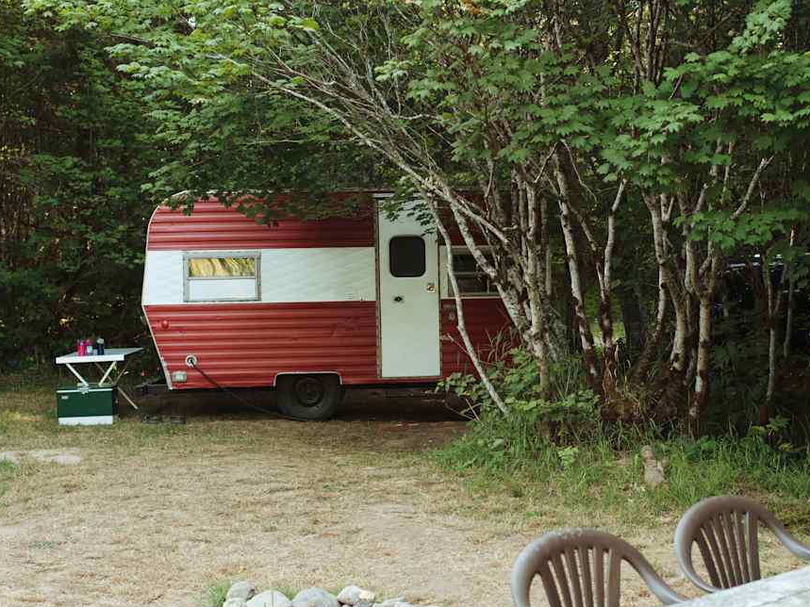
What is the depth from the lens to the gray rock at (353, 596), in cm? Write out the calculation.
Opposite edges: (336, 595), (375, 595)
Real size across the line of sight ≈ 16.2 cm
Size in the image = 375 − 336 = 39 px
Focal length ≈ 1060 px
Depth = focal length × real size ÷ size in the image = 1060 × 16.2 ÷ 39 = 440.3 cm
